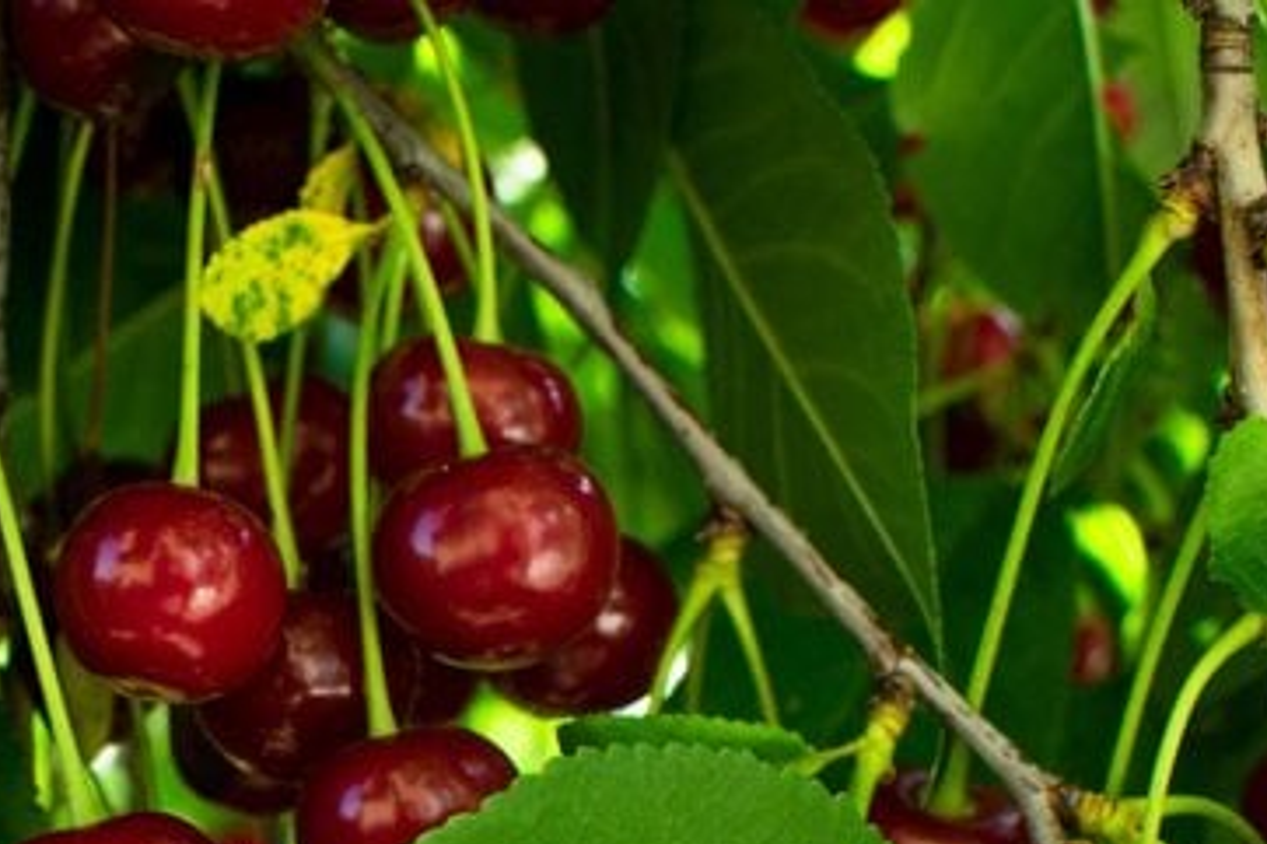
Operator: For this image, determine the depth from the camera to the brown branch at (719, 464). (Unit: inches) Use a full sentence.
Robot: In camera coordinates, the brown branch at (719, 464) has a depth of 14.2 in.
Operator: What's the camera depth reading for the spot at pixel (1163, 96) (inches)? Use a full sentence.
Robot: The estimated depth of the spot at pixel (1163, 96) from the camera is 18.7 in.
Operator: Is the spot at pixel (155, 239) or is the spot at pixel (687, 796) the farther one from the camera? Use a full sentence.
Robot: Between the spot at pixel (687, 796) and the spot at pixel (155, 239), the one that lies farther from the camera is the spot at pixel (155, 239).
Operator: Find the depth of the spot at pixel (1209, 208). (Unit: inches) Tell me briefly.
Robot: The spot at pixel (1209, 208) sits 13.9 in from the camera.
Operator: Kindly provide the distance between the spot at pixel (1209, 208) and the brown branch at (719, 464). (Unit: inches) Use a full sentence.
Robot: Between the spot at pixel (1209, 208) and the brown branch at (719, 464), the distance is 1.7 in.
